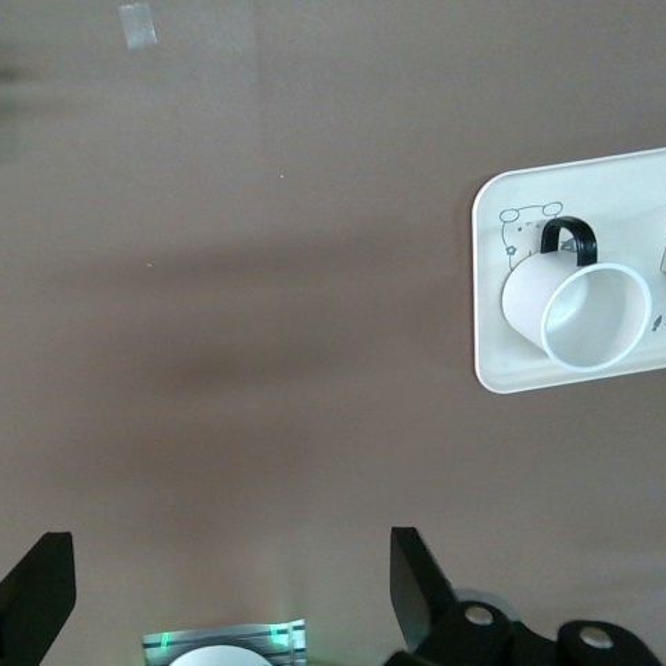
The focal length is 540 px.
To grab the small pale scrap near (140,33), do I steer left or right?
left
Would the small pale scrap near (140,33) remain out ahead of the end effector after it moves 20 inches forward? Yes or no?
No.
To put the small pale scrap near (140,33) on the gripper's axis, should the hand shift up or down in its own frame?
Up.
